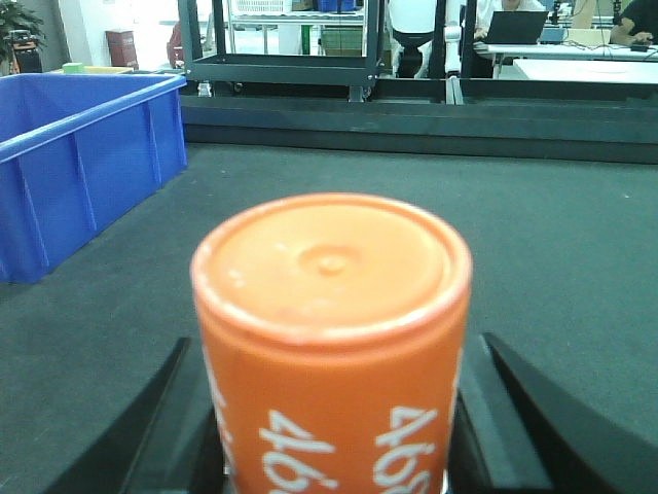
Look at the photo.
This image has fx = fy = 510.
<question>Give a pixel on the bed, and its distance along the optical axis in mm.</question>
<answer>I don't see a bed.</answer>
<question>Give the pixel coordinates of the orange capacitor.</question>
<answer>(331, 310)</answer>
